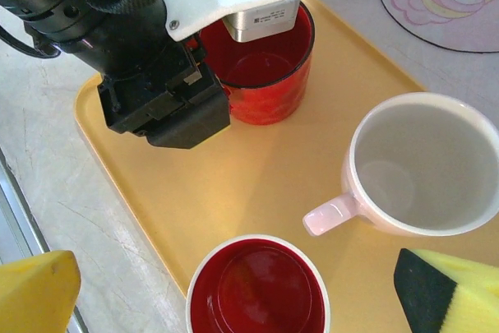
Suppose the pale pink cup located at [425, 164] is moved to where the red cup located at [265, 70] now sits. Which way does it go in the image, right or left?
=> Left.
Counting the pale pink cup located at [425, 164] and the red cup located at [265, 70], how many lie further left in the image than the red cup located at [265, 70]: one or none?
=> None.
